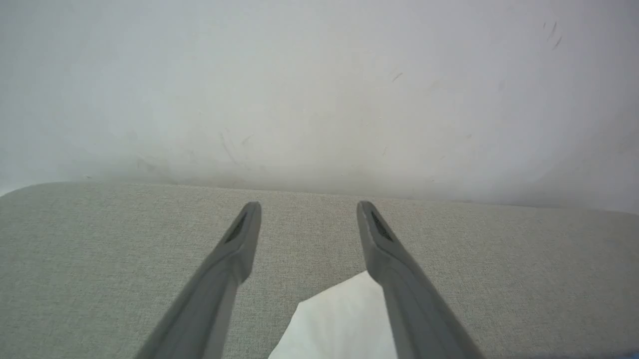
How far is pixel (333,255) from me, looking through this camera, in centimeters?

27.6 centimeters

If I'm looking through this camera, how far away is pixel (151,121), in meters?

0.393 meters

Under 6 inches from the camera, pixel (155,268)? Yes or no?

no

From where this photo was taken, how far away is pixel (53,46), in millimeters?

298 millimeters

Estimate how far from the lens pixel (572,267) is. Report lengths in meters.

0.299 meters

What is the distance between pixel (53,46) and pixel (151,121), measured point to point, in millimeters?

146 millimeters

